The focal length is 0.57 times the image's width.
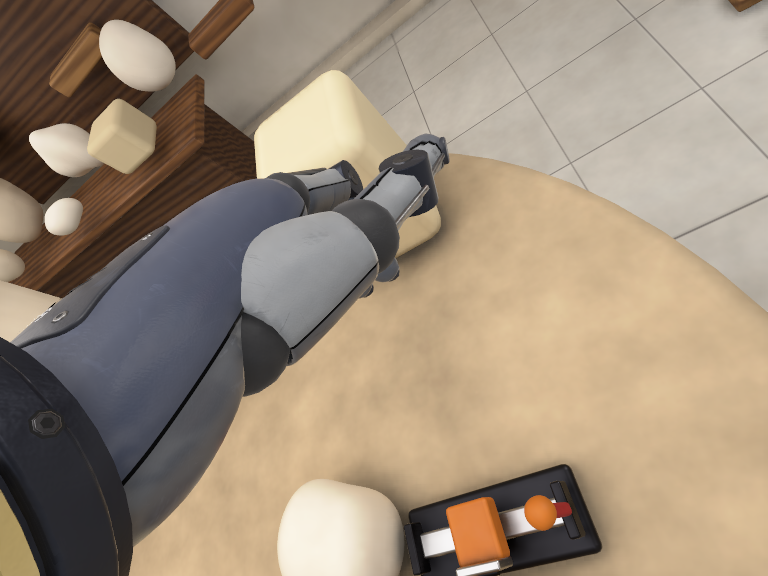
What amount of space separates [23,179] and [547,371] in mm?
3036

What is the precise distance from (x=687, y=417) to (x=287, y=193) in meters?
0.512

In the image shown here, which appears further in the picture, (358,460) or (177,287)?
(358,460)

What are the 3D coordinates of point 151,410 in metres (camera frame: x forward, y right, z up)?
(0.072, -0.037, -0.020)

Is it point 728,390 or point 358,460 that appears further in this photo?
point 358,460

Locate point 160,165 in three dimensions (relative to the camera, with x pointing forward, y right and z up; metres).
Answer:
(1.895, -0.943, 0.517)

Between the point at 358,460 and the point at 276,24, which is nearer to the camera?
the point at 358,460

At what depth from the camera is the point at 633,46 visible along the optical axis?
1512 mm

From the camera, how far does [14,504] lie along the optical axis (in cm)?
5.3

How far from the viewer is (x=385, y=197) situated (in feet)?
0.437

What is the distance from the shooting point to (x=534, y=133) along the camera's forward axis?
161.6 cm

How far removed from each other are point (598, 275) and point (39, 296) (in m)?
0.947

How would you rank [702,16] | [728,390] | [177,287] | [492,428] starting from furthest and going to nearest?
[702,16] → [492,428] → [728,390] → [177,287]

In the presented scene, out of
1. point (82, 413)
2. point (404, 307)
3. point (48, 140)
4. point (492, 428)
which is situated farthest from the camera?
point (48, 140)

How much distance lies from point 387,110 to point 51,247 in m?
1.864

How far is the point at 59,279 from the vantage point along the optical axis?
2377 millimetres

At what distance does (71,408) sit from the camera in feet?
0.210

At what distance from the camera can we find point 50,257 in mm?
2286

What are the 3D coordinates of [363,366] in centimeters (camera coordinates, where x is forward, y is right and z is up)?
(73.0, -3.3, -12.8)

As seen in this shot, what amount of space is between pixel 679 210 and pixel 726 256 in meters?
0.178

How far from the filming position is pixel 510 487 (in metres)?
0.526

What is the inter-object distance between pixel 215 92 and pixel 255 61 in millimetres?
296

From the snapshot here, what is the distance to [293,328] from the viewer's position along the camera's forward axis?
0.099 metres
